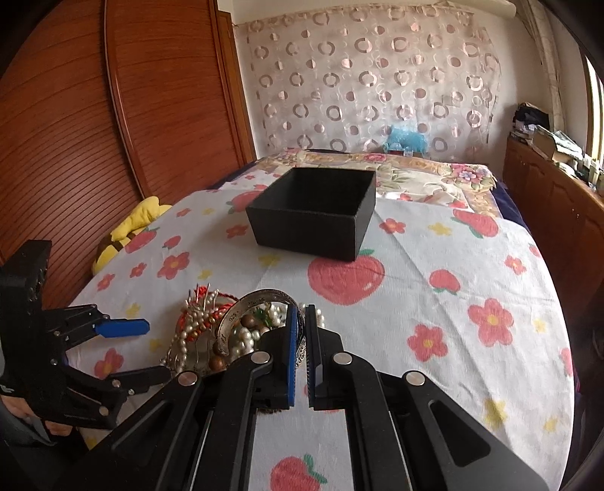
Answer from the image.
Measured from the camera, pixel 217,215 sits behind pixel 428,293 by 18.7 cm.
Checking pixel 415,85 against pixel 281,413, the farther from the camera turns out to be pixel 415,85.
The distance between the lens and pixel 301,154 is 140.4 cm.
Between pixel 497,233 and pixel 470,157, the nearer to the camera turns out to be pixel 497,233.
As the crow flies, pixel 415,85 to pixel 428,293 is 201.3 cm.
